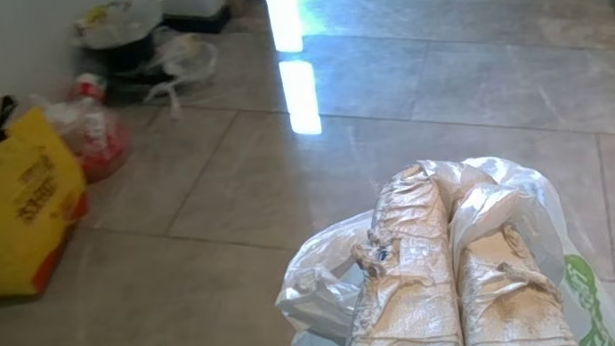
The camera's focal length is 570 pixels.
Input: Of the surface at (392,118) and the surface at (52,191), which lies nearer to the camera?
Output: surface at (52,191)
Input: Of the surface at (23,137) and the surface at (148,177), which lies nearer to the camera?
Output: surface at (23,137)
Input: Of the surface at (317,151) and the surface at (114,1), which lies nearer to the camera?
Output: surface at (317,151)
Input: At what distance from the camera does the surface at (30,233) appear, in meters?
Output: 1.03
